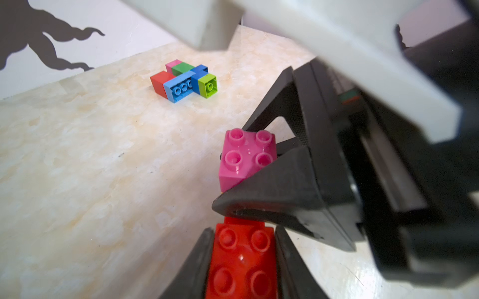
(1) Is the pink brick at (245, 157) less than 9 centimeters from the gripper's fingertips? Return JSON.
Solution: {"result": true}
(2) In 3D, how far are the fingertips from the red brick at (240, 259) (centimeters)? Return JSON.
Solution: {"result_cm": 1.5}
